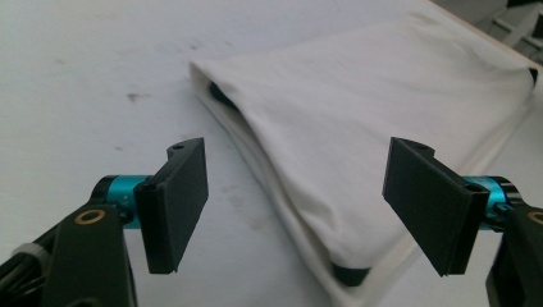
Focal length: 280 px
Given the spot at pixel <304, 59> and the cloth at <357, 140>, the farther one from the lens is the spot at pixel <304, 59>.
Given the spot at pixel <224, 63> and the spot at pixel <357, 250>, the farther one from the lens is the spot at pixel <224, 63>.
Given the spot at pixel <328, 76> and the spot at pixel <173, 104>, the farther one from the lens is the spot at pixel <328, 76>.
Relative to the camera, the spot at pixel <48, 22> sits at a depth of 210 mm.
